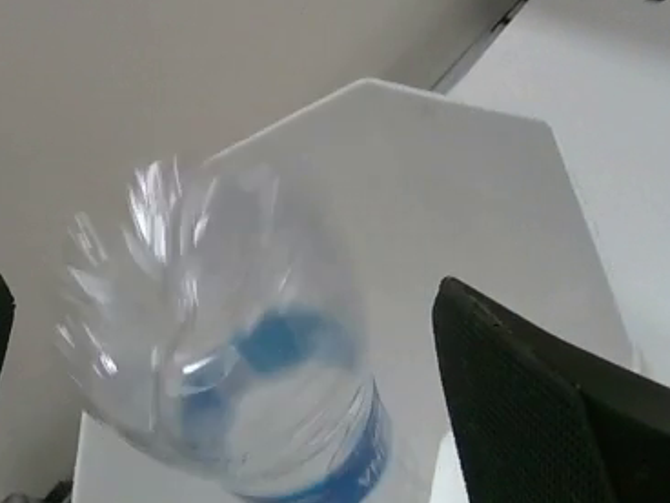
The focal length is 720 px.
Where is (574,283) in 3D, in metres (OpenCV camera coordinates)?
(0.075, 0.010, 0.236)

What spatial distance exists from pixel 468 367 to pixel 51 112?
472mm

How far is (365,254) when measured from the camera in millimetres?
356

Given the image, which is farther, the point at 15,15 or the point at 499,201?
the point at 15,15

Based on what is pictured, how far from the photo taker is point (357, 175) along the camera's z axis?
325 mm

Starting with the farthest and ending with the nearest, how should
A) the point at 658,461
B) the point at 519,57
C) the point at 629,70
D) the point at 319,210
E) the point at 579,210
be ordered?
the point at 519,57 → the point at 629,70 → the point at 319,210 → the point at 579,210 → the point at 658,461

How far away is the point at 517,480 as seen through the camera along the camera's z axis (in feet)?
0.361

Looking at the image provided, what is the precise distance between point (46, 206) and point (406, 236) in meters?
0.349

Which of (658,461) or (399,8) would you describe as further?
(399,8)

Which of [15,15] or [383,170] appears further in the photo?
[15,15]

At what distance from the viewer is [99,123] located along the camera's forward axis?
0.547 meters

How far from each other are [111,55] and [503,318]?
0.472 meters

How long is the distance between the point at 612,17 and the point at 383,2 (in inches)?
7.55

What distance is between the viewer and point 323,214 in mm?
344

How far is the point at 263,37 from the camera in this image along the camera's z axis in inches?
23.29

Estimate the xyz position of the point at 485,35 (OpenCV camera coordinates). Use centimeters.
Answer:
(14.7, -21.4, 71.7)

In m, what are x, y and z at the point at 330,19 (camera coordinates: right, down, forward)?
(-0.004, -0.204, 0.621)

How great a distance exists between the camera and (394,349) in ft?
1.282

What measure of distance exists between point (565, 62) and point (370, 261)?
352 millimetres

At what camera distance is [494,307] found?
13.4 centimetres

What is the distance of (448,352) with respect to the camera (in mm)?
146

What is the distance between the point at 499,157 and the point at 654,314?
279 millimetres

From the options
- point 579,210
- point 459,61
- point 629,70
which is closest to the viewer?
point 579,210
